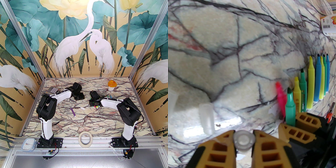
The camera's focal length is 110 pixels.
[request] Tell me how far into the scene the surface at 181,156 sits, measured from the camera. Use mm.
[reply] 103mm
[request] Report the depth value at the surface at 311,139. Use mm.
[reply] 114mm
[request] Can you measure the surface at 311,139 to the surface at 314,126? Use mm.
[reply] 25mm
